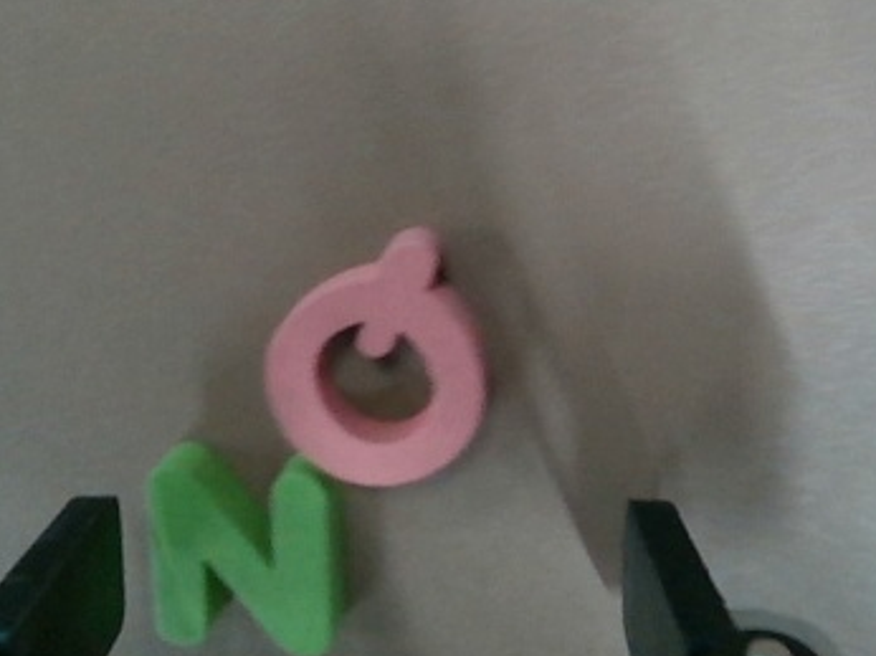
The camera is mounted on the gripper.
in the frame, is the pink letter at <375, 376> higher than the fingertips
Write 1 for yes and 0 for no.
1
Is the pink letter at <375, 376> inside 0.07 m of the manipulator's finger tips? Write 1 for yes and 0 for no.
1
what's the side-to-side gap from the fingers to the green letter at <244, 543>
left by 1.9 cm
